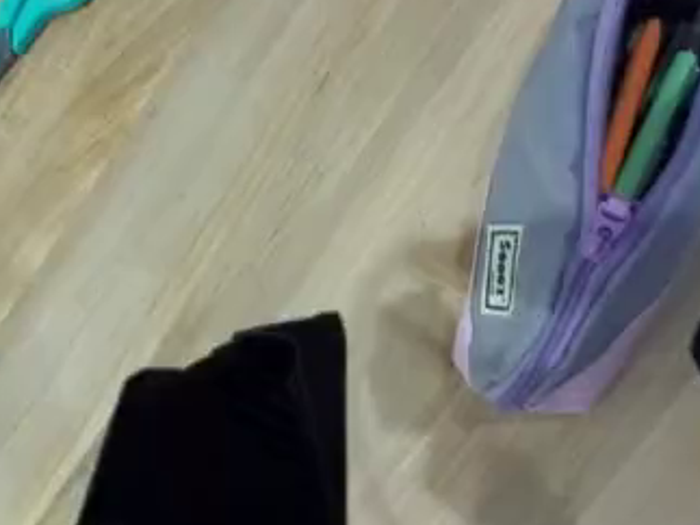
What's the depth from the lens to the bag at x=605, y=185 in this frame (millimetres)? Looks like 315 millimetres.
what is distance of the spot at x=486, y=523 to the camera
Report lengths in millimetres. Looks like 388 millimetres.
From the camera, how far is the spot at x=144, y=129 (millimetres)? Estimated at 453 millimetres.
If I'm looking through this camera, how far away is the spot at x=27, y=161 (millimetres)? I'd say 472 millimetres.
